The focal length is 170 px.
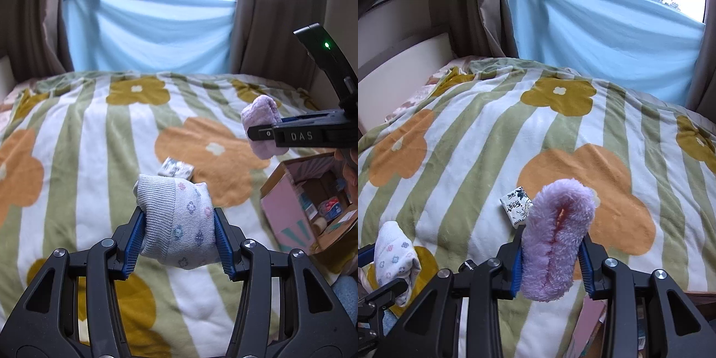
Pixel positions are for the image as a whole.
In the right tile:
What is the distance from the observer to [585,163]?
1.149ft

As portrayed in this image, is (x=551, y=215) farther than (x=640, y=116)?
No

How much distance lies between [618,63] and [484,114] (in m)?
0.798

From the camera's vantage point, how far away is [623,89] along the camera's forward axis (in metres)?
0.538

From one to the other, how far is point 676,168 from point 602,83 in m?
0.427

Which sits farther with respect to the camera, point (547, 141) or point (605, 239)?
point (547, 141)

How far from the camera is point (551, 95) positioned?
0.525 meters

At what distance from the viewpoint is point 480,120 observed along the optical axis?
0.423 metres

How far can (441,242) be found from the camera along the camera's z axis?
27.6cm

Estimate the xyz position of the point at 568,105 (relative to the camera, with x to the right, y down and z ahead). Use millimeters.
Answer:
(97, -234, 492)

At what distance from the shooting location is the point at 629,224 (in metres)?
0.262

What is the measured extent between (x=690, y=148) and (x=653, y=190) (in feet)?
0.945

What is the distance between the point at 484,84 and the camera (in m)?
0.535

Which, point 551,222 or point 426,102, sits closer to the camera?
point 551,222

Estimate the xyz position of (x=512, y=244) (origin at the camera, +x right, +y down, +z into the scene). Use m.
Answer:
(-0.015, 0.038, 0.093)

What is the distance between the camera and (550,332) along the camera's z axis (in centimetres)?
18.5
